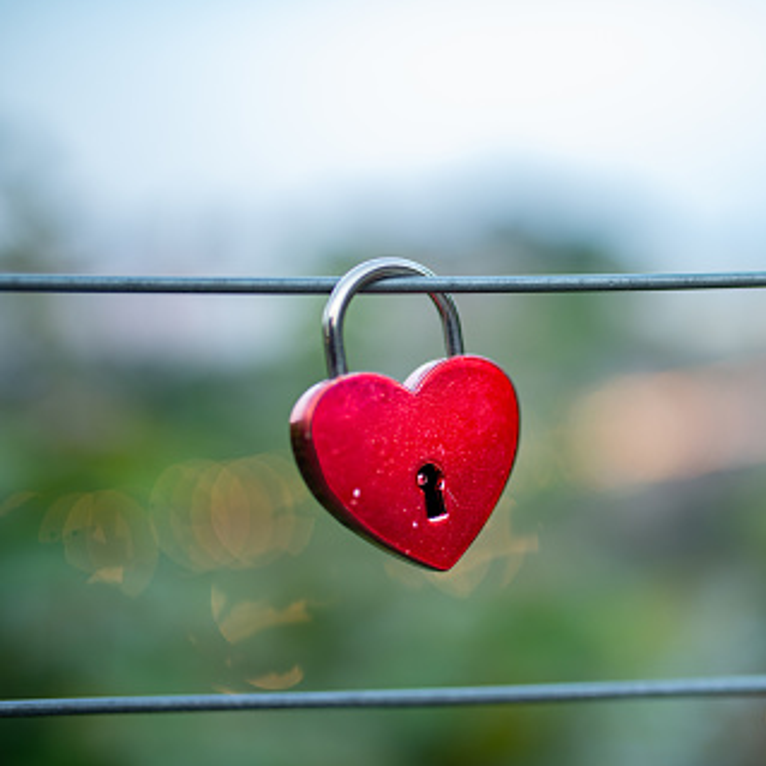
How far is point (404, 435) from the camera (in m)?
0.351
